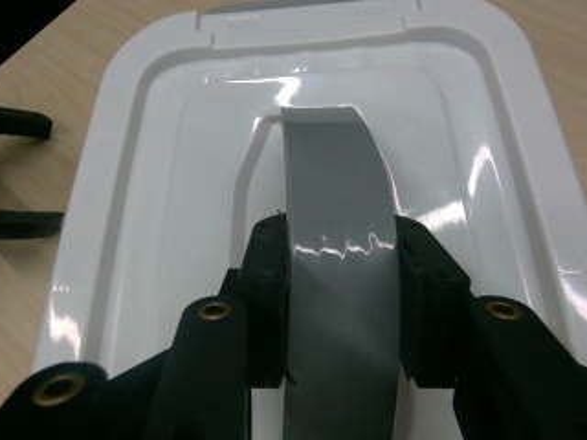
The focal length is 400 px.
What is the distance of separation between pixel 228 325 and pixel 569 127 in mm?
313

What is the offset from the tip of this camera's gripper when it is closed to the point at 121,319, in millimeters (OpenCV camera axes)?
(-65, 25, 15)

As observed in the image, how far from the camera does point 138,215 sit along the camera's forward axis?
15.2cm

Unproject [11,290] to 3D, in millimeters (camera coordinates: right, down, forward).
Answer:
(-203, 51, 289)

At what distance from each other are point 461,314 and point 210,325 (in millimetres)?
45

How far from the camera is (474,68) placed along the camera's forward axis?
0.161m

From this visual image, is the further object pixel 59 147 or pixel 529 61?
pixel 59 147

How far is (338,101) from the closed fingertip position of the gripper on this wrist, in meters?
0.078

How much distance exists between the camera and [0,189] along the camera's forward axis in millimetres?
326

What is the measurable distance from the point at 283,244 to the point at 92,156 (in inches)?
4.45

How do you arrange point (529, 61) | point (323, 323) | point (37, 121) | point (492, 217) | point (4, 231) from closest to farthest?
1. point (323, 323)
2. point (492, 217)
3. point (529, 61)
4. point (4, 231)
5. point (37, 121)

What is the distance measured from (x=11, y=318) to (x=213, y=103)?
0.749 feet

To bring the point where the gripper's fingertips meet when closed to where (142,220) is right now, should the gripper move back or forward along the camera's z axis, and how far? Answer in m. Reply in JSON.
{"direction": "forward", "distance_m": 0.039}

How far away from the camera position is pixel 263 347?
7.6 cm

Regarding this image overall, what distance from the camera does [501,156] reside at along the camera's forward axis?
0.136 meters

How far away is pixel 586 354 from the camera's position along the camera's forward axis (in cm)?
9.0

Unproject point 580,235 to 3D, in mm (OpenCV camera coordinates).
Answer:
(77, 4, 105)

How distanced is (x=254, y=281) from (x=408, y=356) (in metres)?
0.035

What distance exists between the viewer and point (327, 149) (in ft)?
0.329

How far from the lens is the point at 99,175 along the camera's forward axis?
0.155 m

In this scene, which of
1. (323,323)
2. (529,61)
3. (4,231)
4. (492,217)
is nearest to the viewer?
(323,323)

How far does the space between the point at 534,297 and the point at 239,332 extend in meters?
0.084

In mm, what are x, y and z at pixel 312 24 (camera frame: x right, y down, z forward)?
(8, -85, 173)

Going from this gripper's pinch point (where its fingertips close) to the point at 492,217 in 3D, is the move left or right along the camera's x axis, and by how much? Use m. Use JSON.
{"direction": "right", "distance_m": 0.053}

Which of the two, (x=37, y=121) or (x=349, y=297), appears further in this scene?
(x=37, y=121)

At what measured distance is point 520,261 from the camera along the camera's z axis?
0.113 metres

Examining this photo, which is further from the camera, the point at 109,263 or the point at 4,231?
the point at 4,231
